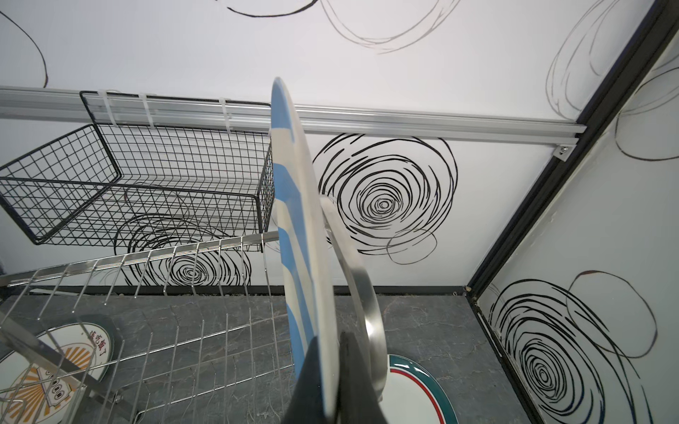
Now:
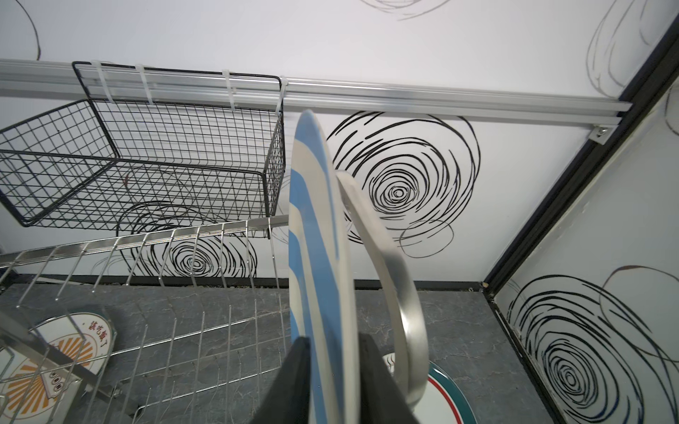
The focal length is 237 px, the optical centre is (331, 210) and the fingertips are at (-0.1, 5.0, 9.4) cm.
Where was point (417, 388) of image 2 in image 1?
[380, 379]
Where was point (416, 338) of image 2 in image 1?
[375, 339]
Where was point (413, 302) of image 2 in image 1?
[375, 311]
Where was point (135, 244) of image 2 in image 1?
[140, 260]
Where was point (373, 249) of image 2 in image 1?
[346, 267]
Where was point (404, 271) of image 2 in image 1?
[369, 285]
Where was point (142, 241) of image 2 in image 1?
[147, 257]
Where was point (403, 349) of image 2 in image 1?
[365, 348]
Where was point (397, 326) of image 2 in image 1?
[361, 330]
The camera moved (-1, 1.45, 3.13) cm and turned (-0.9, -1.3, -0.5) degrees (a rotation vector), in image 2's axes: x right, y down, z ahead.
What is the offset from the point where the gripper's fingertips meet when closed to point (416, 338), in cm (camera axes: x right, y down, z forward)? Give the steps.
Same point in image 1: (375, 339)
Lens distortion: small
With the camera's turn undone = (375, 339) rotated by (0.9, 1.3, 0.5) degrees = (379, 335)
Shift in x = 379 − 416 = -37 px
Pixels from centre = 379 − 331 = 48 px
Depth = (focal length × move right − pixels from centre × move ahead) ÷ shift = (237 × (-1) − 48 × 3.13) ÷ (-37) = (-237 − 150.24) ÷ (-37) = -387.24 ÷ (-37) = 10.5 cm
Right of the camera ≈ 3.8 cm
Down from the camera ≈ 5.3 cm
Offset = (right, down, depth) − fingertips = (3.8, 5.3, 10.5) − (-0.1, 5.0, 9.4) = (3.9, 0.3, 1.1) cm
Would the fingertips close on that exact spot? maybe
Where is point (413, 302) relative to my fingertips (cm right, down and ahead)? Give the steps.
Same point in image 1: (375, 311)
Lens distortion: small
With the camera's turn undone = (375, 311) rotated by (0.9, 1.3, 0.5) degrees = (379, 307)
Shift in x = 379 − 413 = -34 px
Pixels from centre = 379 − 331 = 48 px
Depth = (focal length × move right − pixels from centre × move ahead) ÷ shift = (237 × (-1) − 48 × 3.13) ÷ (-34) = (-237 − 150.24) ÷ (-34) = -387.24 ÷ (-34) = 11.4 cm
Right of the camera ≈ 3.9 cm
Down from the camera ≈ 4.2 cm
Offset = (right, down, depth) − fingertips = (3.9, 4.2, 11.4) − (-0.1, 5.0, 9.4) = (4.0, -0.8, 2.0) cm
Would the fingertips close on that exact spot? no
